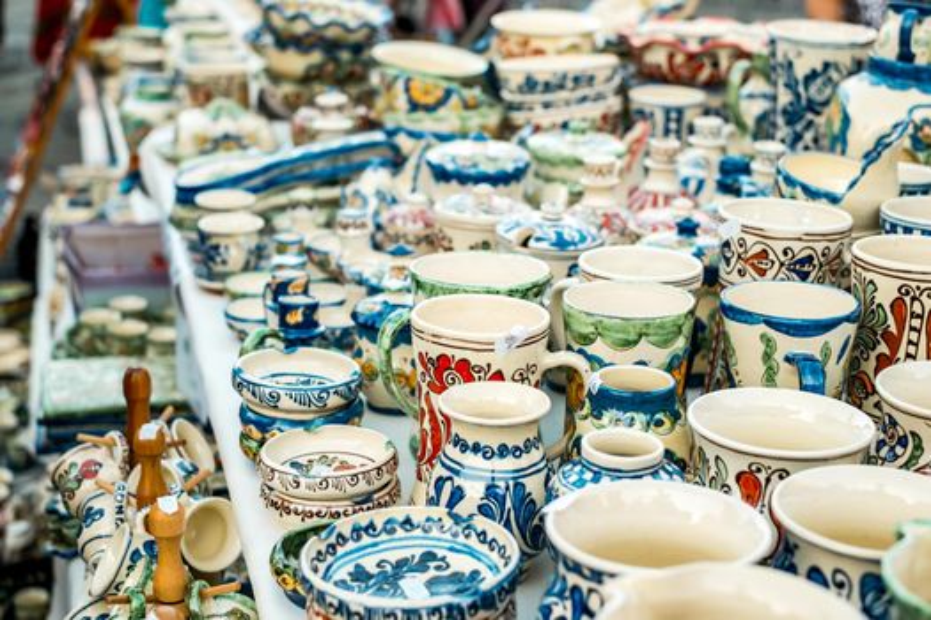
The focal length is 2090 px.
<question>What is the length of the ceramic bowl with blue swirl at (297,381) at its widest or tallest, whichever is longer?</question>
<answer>0.3 feet</answer>
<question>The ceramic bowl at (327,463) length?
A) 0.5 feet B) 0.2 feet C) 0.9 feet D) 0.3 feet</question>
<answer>D</answer>
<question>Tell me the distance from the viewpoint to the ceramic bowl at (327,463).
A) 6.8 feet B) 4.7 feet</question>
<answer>B</answer>
